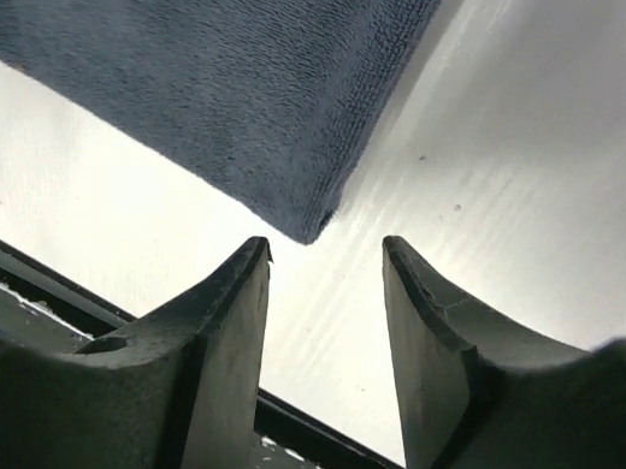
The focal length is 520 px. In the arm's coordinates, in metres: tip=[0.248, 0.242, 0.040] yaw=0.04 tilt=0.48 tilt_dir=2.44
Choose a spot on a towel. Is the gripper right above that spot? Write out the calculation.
Towel: pixel (217, 16)
Going straight down, the gripper lands at: (360, 187)
Gap right in the image ~ -0.045 m
Gap up in the image ~ 0.054 m
Image right, in the arm's axes = (cos(yaw), sin(yaw)) = (cos(0.04), sin(0.04)) = (0.999, 0.040)
Image up, in the arm's axes = (-sin(yaw), cos(yaw)) = (-0.040, 0.999)
Move = gap right * image right + gap up * image up = -0.045 * (0.999, 0.040) + 0.054 * (-0.040, 0.999) = (-0.047, 0.052) m
Goal = tip + move = (0.248, 0.242) + (-0.047, 0.052) = (0.201, 0.294) m
Distance to move = sqrt((-0.047)**2 + 0.052**2) = 0.070 m
Lined up (within 0.02 m)? 0.070 >= 0.02, so no
